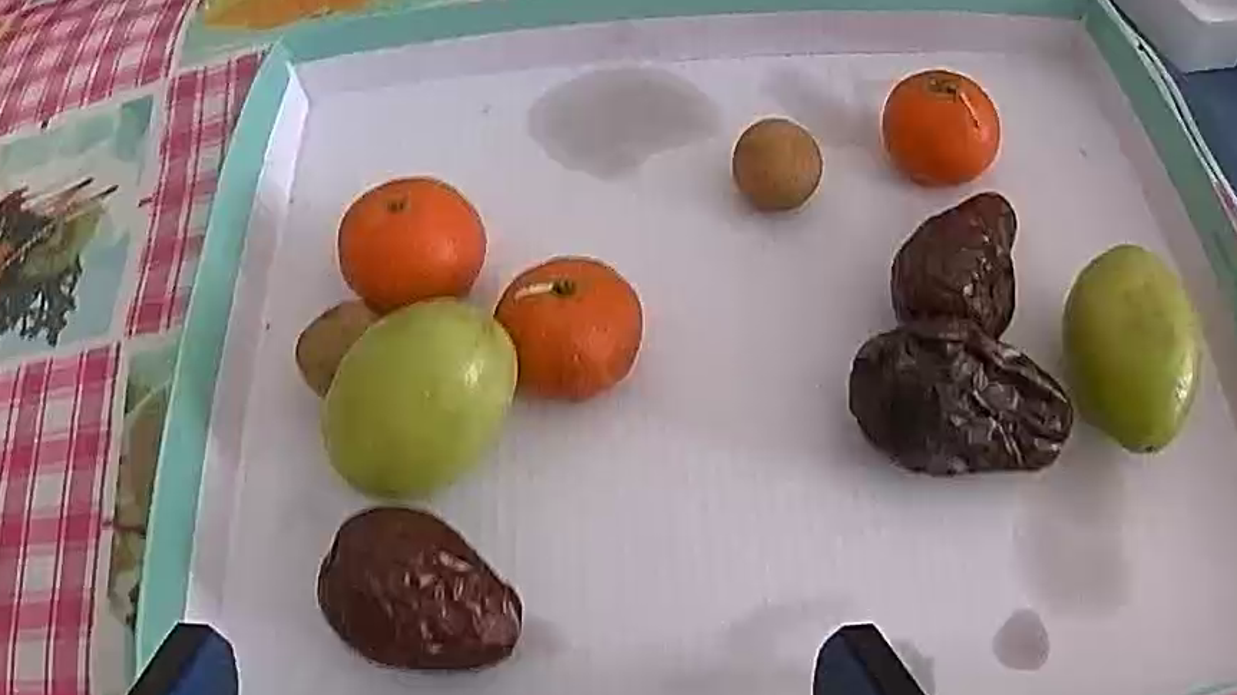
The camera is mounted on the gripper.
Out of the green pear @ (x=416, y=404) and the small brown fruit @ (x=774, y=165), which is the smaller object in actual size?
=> The small brown fruit.
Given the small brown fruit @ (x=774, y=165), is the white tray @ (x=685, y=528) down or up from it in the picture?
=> Down.
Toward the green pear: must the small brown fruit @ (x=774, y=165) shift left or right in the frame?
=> Left.
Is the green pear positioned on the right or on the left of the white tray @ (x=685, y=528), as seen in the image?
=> Left.
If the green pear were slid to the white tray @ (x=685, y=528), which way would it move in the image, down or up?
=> Down.
